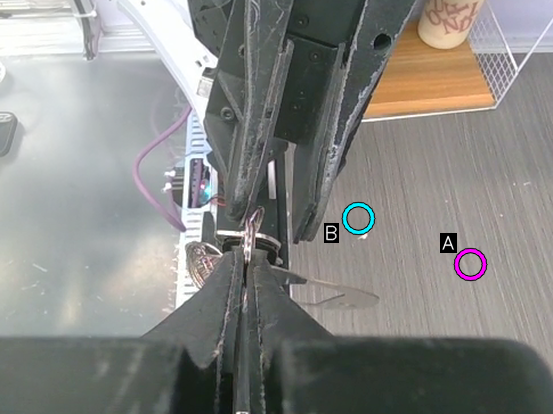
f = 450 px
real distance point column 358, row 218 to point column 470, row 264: 5.9 inches
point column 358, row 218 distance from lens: 23.7 inches
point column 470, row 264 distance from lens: 22.7 inches
